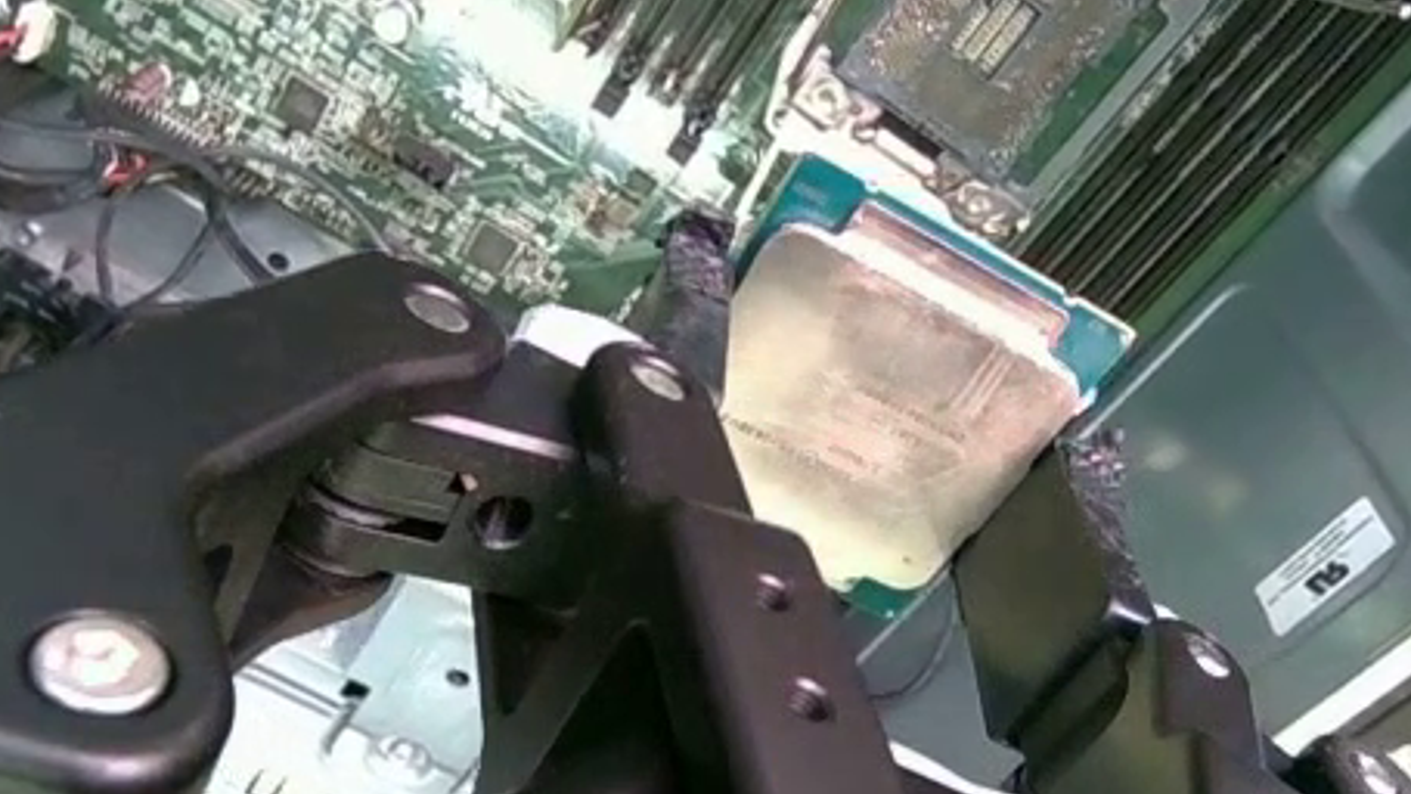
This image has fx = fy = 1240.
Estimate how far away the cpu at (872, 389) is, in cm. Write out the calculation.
True span ≈ 4.2 cm
Edges: (732, 301), (1018, 481)
Span in the image = √((1018 − 732)² + (481 − 301)²) = 338 px
Depth = focal length × true span / span in the image = 1240 × 4.2 / 338 = 15.4 cm
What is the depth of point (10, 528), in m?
0.066
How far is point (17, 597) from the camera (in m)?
0.063
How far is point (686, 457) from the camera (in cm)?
10.3
